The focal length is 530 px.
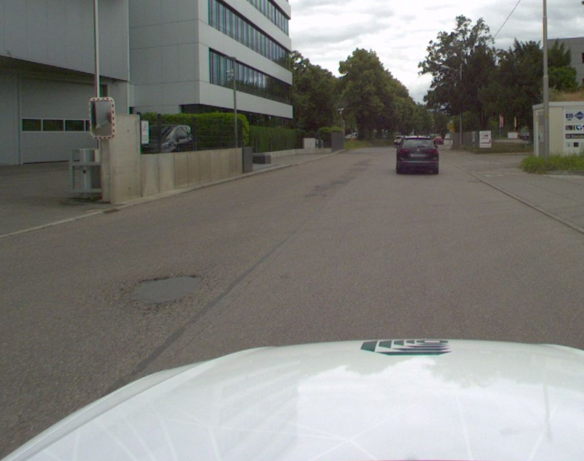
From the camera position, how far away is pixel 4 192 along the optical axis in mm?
14392

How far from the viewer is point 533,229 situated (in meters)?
8.42

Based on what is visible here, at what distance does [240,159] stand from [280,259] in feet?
52.8

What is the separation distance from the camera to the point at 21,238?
31.2ft

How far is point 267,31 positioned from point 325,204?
124 feet

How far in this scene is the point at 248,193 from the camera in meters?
15.2

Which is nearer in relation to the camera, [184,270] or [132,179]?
[184,270]

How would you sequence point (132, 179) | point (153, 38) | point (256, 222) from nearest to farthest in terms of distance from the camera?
point (256, 222) → point (132, 179) → point (153, 38)

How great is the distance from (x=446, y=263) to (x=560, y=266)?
4.47ft

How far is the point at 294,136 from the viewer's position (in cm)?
4776

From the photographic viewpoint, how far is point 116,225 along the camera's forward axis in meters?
10.4

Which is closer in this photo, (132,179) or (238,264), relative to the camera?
(238,264)

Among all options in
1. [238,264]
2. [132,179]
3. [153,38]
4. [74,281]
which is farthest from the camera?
[153,38]

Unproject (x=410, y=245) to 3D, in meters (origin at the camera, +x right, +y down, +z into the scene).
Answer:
(1.71, 0.21, 7.51)

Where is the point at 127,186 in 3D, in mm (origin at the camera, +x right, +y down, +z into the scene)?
(-3835, -1138, 14083)

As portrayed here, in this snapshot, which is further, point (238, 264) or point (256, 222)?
point (256, 222)

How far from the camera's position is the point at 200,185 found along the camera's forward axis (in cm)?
1741

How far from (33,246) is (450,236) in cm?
604

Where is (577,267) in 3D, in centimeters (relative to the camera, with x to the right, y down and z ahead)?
(337, 46, 594)

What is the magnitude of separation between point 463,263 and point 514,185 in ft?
34.2

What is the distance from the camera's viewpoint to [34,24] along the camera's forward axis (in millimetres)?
20811

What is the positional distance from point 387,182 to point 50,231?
1104 centimetres

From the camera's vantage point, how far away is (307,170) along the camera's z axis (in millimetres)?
25483
